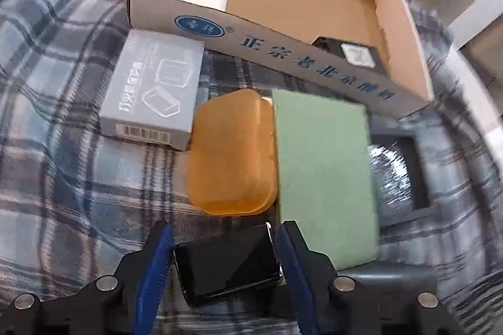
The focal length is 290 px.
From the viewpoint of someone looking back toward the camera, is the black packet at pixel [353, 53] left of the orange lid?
yes
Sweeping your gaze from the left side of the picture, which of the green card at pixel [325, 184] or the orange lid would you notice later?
the green card
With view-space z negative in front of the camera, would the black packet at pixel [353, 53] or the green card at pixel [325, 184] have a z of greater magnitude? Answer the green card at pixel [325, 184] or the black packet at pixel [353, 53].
the black packet
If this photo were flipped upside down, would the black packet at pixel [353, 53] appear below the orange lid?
yes
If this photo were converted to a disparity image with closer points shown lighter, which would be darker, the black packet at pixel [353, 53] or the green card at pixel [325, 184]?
the black packet
